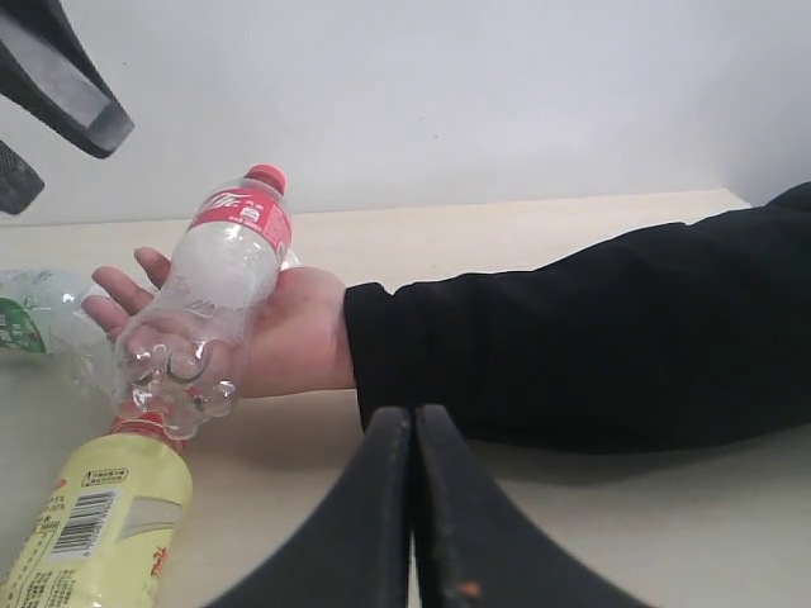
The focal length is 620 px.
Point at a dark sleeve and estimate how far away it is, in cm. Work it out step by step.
Position in the image: (663, 338)
Opposite edges: (575, 255), (619, 451)
Span in pixels = √((619 − 575)² + (451 − 255)²) = 201 px
Real span ≈ 10.4 cm
Distance from the camera = focal length × real span / span in pixels = 620 × 10.4 / 201 = 32.1 cm
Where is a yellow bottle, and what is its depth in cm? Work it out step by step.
Position in the image: (94, 551)
Opposite edges: (48, 501), (169, 543)
Span in pixels = √((169 − 48)² + (543 − 501)²) = 128 px
Real span ≈ 5.6 cm
Distance from the camera = focal length × real span / span in pixels = 620 × 5.6 / 128 = 27.1 cm
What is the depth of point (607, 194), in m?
0.72
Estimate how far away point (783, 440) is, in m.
0.39
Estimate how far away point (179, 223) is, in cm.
68.1
